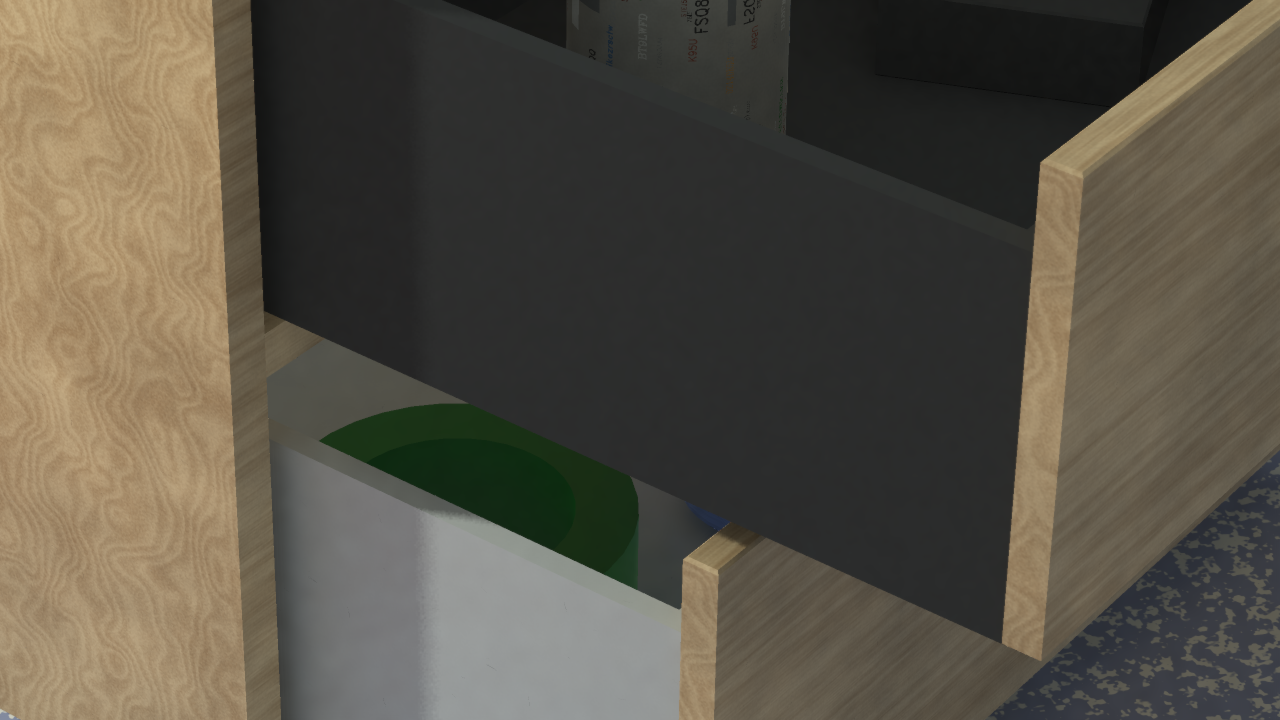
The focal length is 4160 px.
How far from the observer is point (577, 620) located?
1.174m

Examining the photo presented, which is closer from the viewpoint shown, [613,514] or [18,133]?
[18,133]

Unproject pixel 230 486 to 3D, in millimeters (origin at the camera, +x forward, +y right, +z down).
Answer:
(1204, -119, 37)

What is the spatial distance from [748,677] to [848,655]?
0.056m

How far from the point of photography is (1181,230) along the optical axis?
41.00 inches

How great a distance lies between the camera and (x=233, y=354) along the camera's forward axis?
3.866 ft

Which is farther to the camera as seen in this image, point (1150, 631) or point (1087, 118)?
point (1150, 631)

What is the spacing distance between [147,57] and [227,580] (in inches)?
6.75

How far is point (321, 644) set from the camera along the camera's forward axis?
1253 millimetres

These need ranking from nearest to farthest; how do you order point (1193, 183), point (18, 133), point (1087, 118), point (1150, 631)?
point (1193, 183)
point (18, 133)
point (1087, 118)
point (1150, 631)

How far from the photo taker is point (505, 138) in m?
1.103

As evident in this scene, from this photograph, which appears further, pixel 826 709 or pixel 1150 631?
pixel 1150 631

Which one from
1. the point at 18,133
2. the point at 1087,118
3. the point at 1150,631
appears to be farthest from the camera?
the point at 1150,631

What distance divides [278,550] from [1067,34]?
0.290 metres

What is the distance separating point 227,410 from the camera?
1189mm

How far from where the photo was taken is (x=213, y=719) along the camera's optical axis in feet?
4.139

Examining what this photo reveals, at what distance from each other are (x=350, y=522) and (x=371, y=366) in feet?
0.820

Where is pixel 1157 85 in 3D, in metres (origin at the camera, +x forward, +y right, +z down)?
(1.019, 0.127, -0.067)

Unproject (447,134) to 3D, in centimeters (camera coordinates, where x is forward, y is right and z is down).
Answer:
(111.6, -5.2, -6.1)

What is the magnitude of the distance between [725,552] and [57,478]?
9.20 inches

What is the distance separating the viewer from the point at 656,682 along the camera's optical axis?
45.89 inches

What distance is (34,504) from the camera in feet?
4.162

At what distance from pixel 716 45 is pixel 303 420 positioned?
0.999ft
